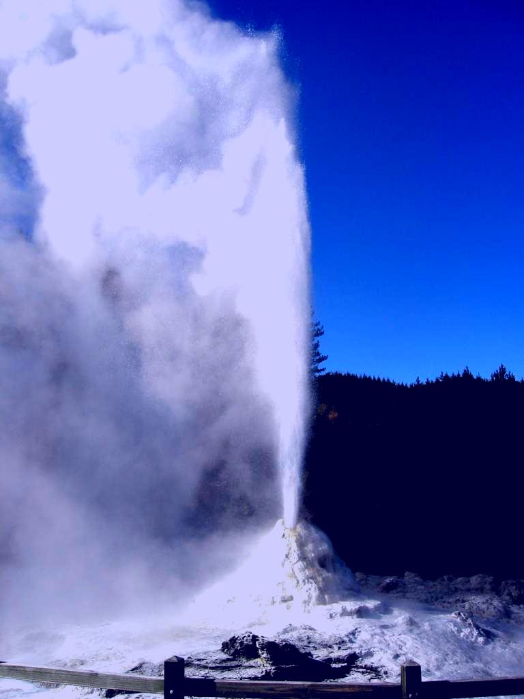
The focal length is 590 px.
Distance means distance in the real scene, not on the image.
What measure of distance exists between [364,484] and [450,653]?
522 centimetres

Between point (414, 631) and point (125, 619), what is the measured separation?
315cm

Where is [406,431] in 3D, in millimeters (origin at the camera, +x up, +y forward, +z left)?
(-1495, 10898, -2645)

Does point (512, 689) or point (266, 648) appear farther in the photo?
point (266, 648)

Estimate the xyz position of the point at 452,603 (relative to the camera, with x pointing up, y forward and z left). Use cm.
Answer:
(-292, 685, -220)

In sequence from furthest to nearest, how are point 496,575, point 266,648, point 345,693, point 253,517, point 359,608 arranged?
point 253,517, point 496,575, point 359,608, point 266,648, point 345,693

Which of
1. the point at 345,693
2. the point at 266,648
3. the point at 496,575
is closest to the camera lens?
the point at 345,693

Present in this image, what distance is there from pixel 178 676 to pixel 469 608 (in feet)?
14.5

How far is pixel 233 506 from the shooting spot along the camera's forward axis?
33.7 feet

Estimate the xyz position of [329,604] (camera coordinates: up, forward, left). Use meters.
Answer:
(-2.63, 6.14, -0.69)

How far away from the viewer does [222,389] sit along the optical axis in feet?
37.6

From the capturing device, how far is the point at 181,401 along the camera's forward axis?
11.2 m

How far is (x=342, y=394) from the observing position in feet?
44.2

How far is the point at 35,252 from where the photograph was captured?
11.1 metres

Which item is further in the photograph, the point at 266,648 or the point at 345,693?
the point at 266,648

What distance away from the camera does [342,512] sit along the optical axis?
32.6 feet

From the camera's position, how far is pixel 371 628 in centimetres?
550

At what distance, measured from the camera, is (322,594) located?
246 inches

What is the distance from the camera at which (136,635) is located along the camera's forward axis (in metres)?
5.88

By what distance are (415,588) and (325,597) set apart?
184cm

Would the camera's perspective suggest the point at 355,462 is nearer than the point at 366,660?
No

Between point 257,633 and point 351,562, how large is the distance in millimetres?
3764

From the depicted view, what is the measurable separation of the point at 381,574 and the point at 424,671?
14.1ft
